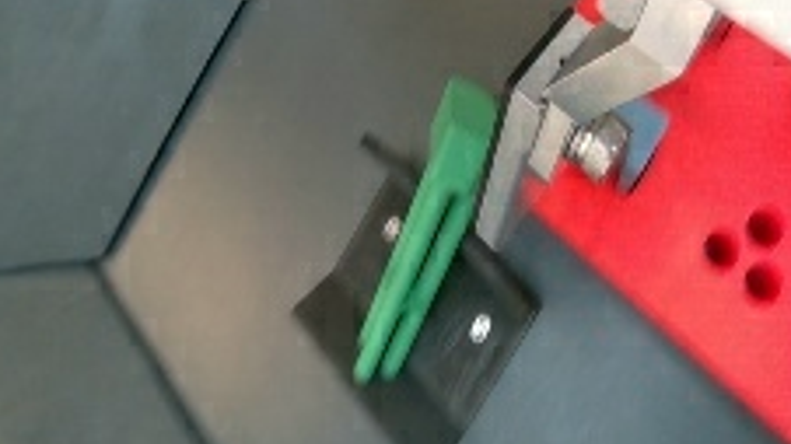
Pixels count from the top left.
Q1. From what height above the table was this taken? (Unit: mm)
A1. approximately 368 mm

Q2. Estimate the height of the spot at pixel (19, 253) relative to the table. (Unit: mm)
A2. approximately 45 mm

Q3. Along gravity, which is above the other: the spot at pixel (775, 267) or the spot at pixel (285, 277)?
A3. the spot at pixel (775, 267)

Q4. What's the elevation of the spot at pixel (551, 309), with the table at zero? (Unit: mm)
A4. approximately 0 mm

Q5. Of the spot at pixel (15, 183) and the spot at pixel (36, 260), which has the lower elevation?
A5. the spot at pixel (36, 260)

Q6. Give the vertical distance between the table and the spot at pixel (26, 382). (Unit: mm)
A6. approximately 61 mm

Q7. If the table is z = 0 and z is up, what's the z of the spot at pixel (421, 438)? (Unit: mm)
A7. approximately 27 mm

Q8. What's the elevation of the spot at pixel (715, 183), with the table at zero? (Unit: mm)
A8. approximately 50 mm

